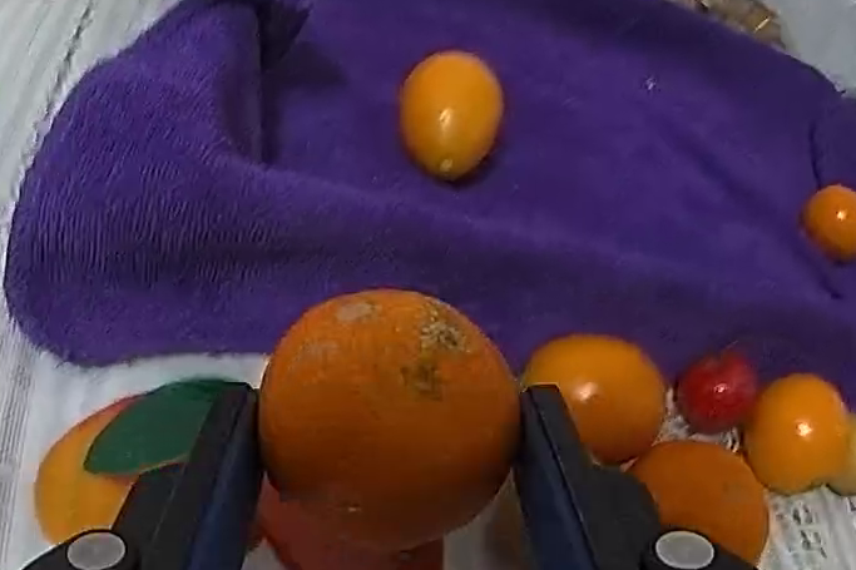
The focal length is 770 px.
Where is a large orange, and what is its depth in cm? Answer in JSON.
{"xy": [389, 405], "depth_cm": 9.7}
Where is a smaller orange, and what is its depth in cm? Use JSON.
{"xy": [612, 388], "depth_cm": 16.4}
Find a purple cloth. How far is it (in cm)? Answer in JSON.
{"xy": [222, 179], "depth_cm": 15.0}
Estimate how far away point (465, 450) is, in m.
0.10
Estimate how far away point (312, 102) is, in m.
0.24
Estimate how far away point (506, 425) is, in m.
0.10
